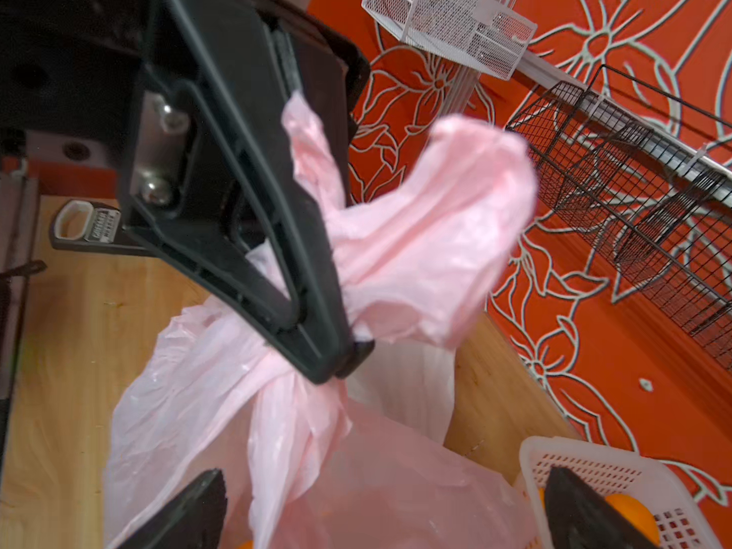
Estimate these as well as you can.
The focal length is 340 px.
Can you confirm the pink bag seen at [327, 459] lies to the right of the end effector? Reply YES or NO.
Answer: NO
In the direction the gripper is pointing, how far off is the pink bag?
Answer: The pink bag is 1.5 cm ahead.
